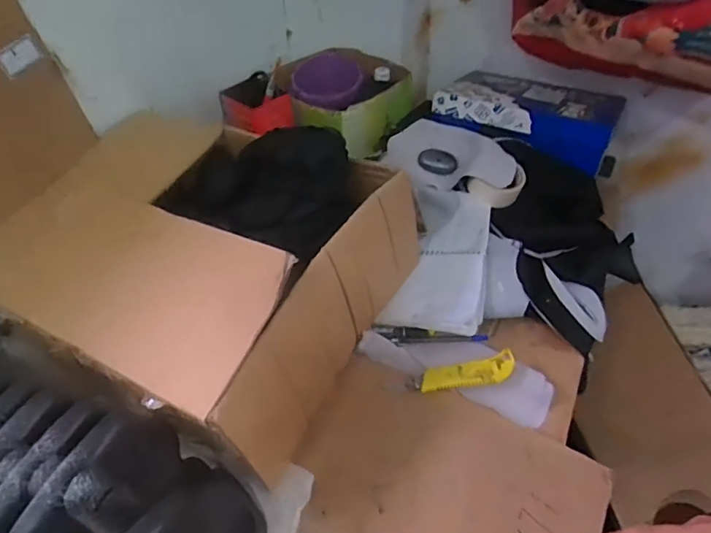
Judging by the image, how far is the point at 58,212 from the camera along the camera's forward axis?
0.686 m

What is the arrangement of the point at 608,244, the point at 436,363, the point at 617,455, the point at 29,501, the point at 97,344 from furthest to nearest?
the point at 617,455 → the point at 608,244 → the point at 436,363 → the point at 97,344 → the point at 29,501

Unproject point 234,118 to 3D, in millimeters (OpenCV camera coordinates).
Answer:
(-231, -282, 952)

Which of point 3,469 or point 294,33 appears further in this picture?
point 294,33

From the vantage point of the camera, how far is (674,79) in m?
0.975

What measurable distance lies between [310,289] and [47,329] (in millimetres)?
312

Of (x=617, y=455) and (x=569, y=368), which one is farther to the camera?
(x=617, y=455)

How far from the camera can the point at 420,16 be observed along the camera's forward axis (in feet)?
3.981

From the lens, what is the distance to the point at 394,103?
1.039 meters

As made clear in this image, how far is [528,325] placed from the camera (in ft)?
2.523

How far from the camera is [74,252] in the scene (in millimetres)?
644

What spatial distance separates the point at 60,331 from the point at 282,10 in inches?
39.20

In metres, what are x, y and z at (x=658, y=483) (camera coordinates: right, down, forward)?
(0.594, 0.427, 0.979)

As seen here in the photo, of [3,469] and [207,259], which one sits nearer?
[3,469]

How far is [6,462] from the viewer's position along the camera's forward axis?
396 mm

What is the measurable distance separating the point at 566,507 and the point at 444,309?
306 millimetres

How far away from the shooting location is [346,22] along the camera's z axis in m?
1.239

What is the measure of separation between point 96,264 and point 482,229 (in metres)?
0.591

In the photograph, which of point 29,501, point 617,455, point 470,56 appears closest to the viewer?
point 29,501

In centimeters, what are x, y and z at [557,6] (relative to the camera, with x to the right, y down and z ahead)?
(38.1, -49.0, 94.0)

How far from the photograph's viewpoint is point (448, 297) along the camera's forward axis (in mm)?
782

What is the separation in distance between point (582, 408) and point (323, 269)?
717mm

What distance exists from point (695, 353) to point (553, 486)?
0.916 m
